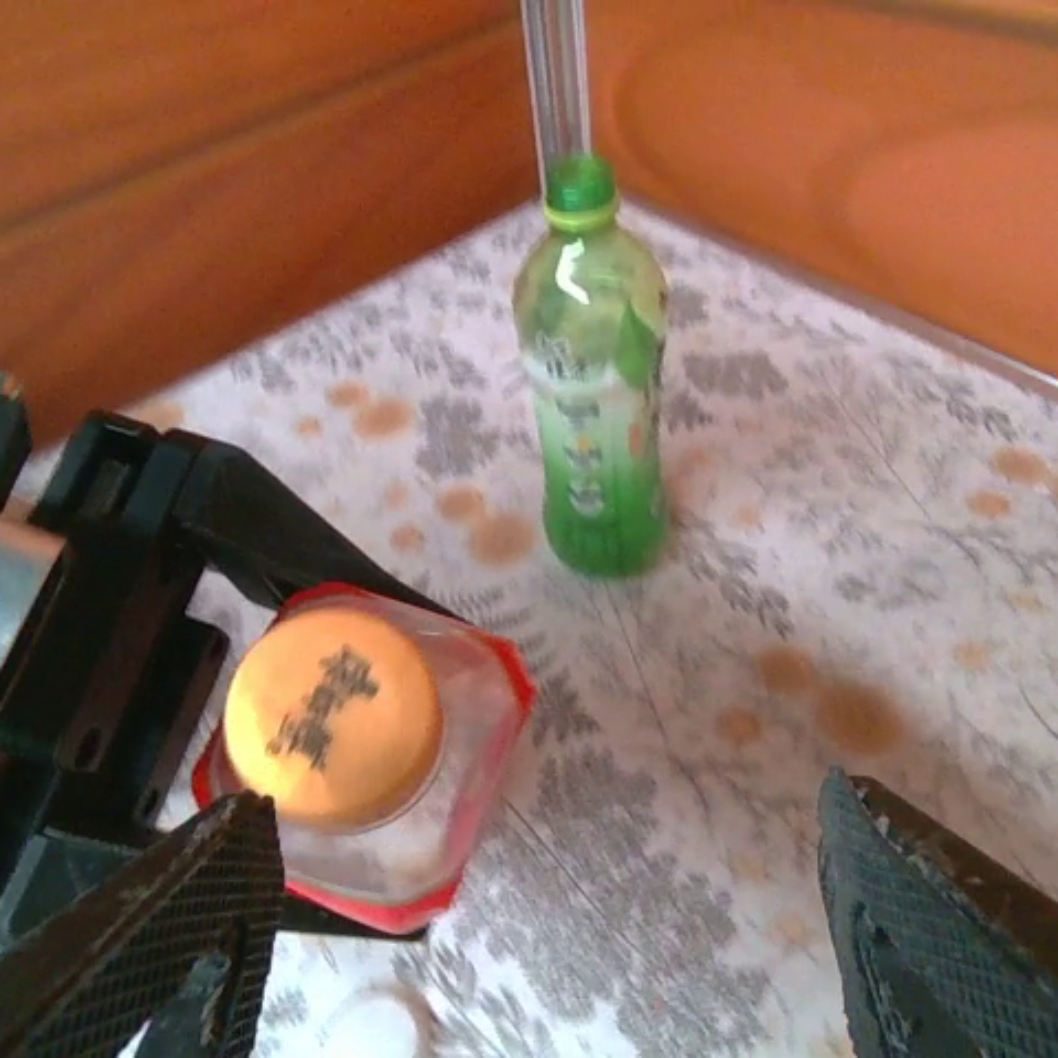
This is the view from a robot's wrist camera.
Question: Were the photo printed and hung upside down on a wall, which of the orange cap seen at (331, 717) or the green bottle seen at (589, 408) would be seen nearer the floor?
Answer: the green bottle

Question: To increase the gap between the green bottle seen at (589, 408) and the orange cap seen at (331, 717) by moving only the green bottle seen at (589, 408), do I sweep it left or right in the image?
Answer: right

Question: Is this statement false or true: the green bottle seen at (589, 408) is not to the right of the orange cap seen at (331, 717)?
Answer: false

